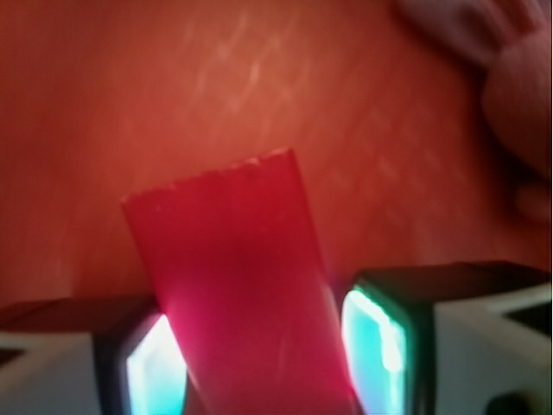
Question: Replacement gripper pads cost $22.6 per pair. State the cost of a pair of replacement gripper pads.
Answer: A pair of replacement gripper pads costs $22.6.

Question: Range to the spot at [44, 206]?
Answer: 6.1 cm

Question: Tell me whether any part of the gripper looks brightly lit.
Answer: Yes, it does.

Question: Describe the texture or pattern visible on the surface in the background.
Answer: The reddish-orange surface has a faint, blurry pattern of lighter diagonal marks.

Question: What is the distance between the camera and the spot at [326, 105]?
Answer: 6.3 cm

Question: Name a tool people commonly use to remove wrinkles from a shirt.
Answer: A clothes iron

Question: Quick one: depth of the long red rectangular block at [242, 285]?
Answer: 5.2 cm

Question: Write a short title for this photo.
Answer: Gripper around a red block

